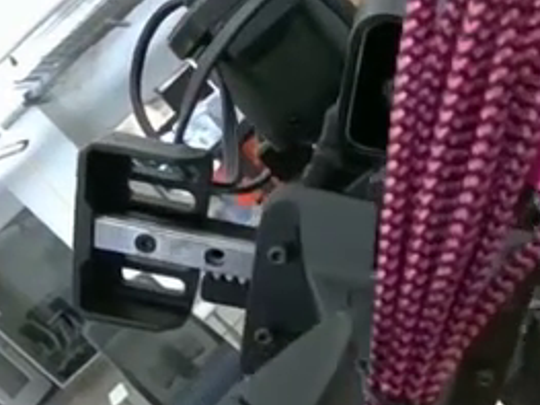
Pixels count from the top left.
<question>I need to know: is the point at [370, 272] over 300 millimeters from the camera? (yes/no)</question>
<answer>No</answer>
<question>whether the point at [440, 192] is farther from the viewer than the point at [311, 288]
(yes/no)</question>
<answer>No</answer>
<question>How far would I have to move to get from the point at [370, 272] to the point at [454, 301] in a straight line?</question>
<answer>70 millimeters</answer>
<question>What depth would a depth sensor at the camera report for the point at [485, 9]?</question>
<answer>75 millimeters</answer>
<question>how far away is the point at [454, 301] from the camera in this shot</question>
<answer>93 millimeters</answer>
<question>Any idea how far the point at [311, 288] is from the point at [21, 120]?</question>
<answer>5212 millimeters</answer>
